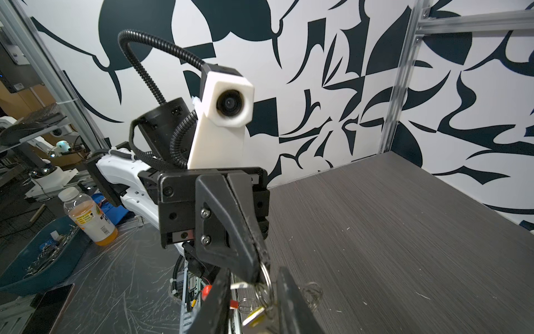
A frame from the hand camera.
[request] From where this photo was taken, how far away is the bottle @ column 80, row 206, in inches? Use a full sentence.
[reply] In this image, the depth of the bottle @ column 80, row 206 is roughly 21.2 in.
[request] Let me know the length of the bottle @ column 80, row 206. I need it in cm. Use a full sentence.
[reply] The real-world length of the bottle @ column 80, row 206 comes to approximately 19.8 cm.
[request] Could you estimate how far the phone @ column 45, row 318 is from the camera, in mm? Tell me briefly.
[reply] The phone @ column 45, row 318 sits 449 mm from the camera.
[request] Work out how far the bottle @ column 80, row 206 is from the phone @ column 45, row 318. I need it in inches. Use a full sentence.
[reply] The phone @ column 45, row 318 lies at a distance from the bottle @ column 80, row 206 of about 9.9 in.
